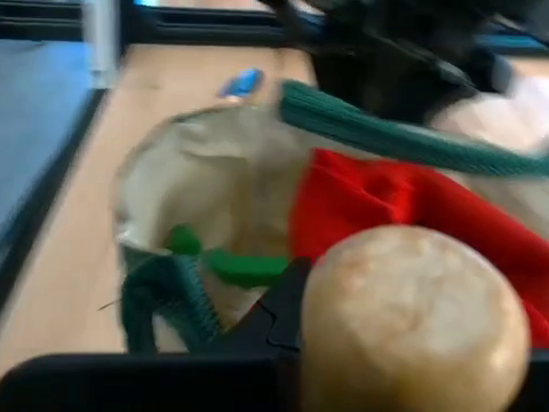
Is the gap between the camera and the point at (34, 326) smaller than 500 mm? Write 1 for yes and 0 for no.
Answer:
1
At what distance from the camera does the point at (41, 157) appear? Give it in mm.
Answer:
347 mm.
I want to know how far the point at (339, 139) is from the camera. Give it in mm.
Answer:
148 mm.
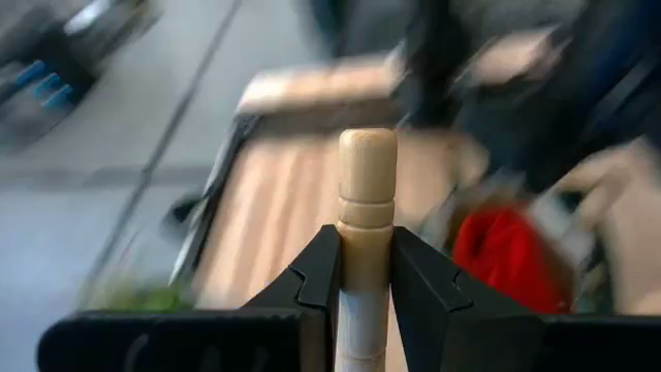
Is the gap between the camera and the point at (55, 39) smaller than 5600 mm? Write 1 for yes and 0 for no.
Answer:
1
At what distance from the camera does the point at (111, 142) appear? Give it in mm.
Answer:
2483 mm.
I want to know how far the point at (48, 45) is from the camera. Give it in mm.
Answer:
2554 mm.
